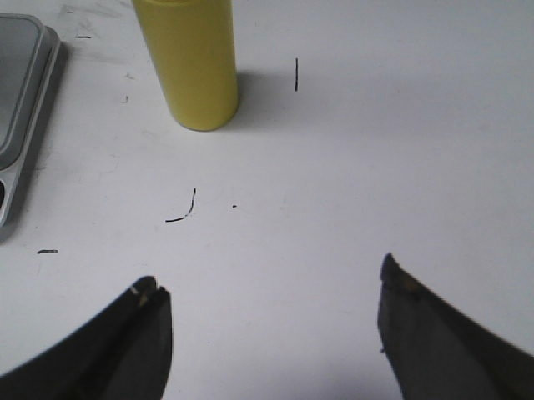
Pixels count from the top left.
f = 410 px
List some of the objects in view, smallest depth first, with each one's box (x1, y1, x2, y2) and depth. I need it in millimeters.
yellow cylinder: [133, 0, 238, 131], 270 mm
gray metal tray: [0, 14, 62, 230], 349 mm

